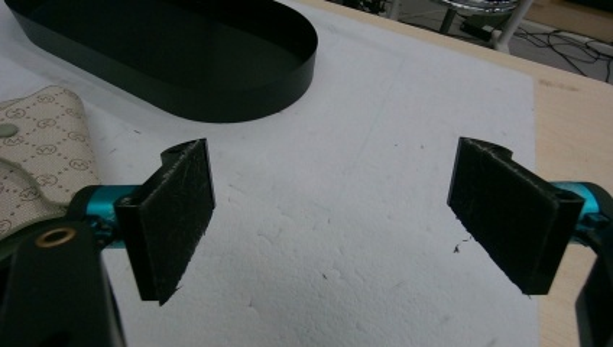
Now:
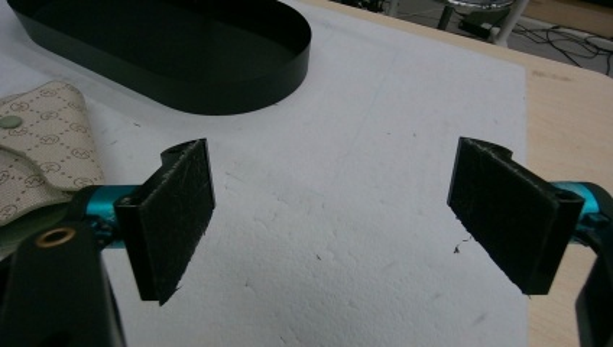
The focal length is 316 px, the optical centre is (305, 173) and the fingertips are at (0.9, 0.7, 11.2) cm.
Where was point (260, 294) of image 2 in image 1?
[264, 314]
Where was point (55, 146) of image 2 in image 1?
[52, 157]
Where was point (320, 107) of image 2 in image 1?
[325, 116]
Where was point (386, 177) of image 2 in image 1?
[393, 191]
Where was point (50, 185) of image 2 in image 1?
[46, 199]
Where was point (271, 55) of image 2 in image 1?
[275, 60]
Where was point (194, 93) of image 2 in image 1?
[197, 100]
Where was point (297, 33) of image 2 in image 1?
[302, 38]
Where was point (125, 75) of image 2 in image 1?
[124, 79]
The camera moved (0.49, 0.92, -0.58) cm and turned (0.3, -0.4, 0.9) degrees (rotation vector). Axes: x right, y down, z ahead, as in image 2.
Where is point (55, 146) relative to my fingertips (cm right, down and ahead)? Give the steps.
Same point in image 1: (52, 157)
Lens distortion: small
Corrected for the turn = (52, 157) rotated by (-0.3, 0.4, -0.9) degrees = (55, 163)
Disparity in y = 163 - 146 = 17 px
Pixels from centre = 163 - 173 = -10 px
Depth = (focal length * move down - pixels from centre * move ahead) / disparity = (316 * 0.92 - (-10) * (-0.58)) / 17 = (290.72 - 5.8) / 17 = 284.92 / 17 = 16.8 cm
Right of the camera ≈ -13.5 cm
Down from the camera ≈ -1.4 cm
Offset = (right, down, depth) - fingertips = (-13.5, -1.4, 16.8) - (0.9, 0.7, 11.2) = (-14.4, -2.1, 5.6) cm
Between the fingers? no
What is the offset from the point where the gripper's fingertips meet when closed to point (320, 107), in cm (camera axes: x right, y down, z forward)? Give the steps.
Same point in image 1: (325, 116)
Lens distortion: small
Corrected for the turn = (325, 116) rotated by (-0.3, 0.4, -0.9) degrees = (326, 117)
Disparity in y = 117 - 107 = 10 px
Pixels from centre = 117 - 173 = -56 px
Depth = (focal length * move down - pixels from centre * move ahead) / disparity = (316 * 0.92 - (-56) * (-0.58)) / 10 = (290.72 - 32.48) / 10 = 258.24 / 10 = 25.8 cm
Right of the camera = (x - centre x) * depth / focal length = (320 - 305) * 25.8 / 316 = 1.2 cm
Down from the camera = (y - centre y) * depth / focal length = (107 - 173) * 25.8 / 316 = -5.4 cm
Offset = (right, down, depth) - fingertips = (1.2, -5.4, 25.8) - (0.9, 0.7, 11.2) = (0.3, -6.1, 14.6) cm
Between the fingers? no
